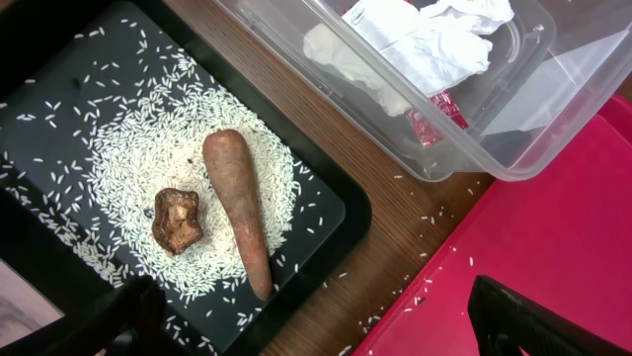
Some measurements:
The spot at pixel [522, 120] lies at roughly 20.7 centimetres from the camera.
Comparing how far the spot at pixel [517, 185] and the spot at pixel [195, 225] are from the camera, the nearer is the spot at pixel [195, 225].
The spot at pixel [311, 235] lies at roughly 25.4 centimetres from the camera.
The distance between the lens and the spot at pixel [51, 177] is 23.6 centimetres.
